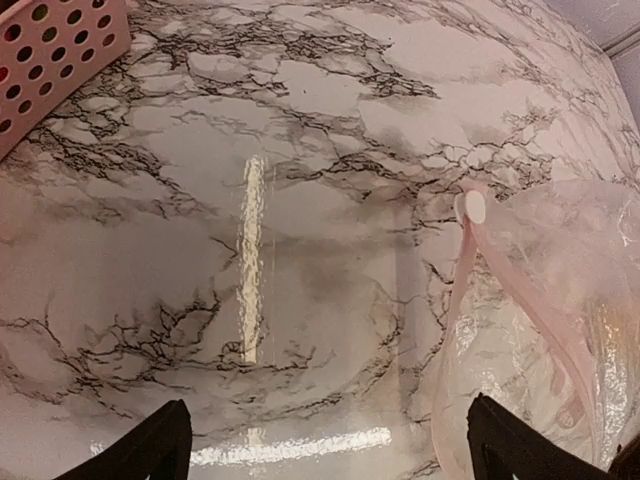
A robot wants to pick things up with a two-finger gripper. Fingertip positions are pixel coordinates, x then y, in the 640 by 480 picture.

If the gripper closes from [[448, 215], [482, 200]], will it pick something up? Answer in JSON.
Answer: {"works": true}

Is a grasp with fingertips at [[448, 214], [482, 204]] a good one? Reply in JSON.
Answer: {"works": true}

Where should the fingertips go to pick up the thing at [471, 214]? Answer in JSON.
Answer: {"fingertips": [[451, 221], [483, 203]]}

